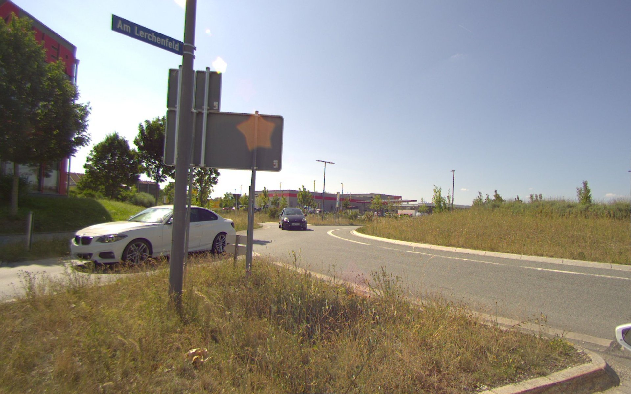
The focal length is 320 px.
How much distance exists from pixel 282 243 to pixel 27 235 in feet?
26.3

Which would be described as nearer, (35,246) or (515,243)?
(35,246)

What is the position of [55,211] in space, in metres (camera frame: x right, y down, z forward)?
(-12.90, 0.58, 15.88)

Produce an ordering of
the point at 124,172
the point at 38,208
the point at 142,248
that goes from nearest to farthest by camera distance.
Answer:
1. the point at 142,248
2. the point at 38,208
3. the point at 124,172

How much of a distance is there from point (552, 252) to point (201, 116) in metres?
10.4

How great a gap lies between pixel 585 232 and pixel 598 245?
116 cm

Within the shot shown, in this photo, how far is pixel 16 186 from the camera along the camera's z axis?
16.2 m

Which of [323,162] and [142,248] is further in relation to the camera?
[323,162]

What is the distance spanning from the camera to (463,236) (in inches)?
546

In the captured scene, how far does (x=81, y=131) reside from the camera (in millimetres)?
14956

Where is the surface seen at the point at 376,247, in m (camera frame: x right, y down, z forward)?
(2.02, 1.60, 11.14)

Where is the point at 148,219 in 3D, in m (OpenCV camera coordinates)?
(-4.39, 0.51, 8.37)

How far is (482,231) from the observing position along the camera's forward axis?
13.9 m

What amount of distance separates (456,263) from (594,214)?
8.96m

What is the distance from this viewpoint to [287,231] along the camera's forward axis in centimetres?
1749

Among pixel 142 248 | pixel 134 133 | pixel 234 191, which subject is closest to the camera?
pixel 142 248

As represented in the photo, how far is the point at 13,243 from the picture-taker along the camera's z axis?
8975 mm

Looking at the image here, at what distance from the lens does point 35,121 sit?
13807mm

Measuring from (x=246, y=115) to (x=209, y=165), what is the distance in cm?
101

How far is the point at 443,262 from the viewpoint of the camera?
850 centimetres

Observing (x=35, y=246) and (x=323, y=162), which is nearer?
(x=35, y=246)

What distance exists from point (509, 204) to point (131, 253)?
59.9ft

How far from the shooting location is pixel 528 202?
17.0m
